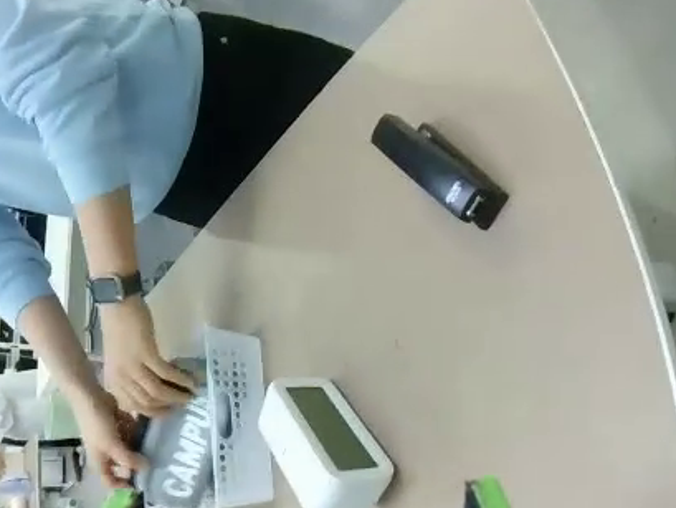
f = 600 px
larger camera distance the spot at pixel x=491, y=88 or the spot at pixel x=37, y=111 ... spot at pixel x=37, y=111
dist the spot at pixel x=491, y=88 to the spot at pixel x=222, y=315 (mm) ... 494
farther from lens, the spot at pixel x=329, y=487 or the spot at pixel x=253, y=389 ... spot at pixel x=253, y=389
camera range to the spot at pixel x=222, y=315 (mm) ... 803
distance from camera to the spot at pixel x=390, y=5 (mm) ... 1981
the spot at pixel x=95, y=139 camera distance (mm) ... 615
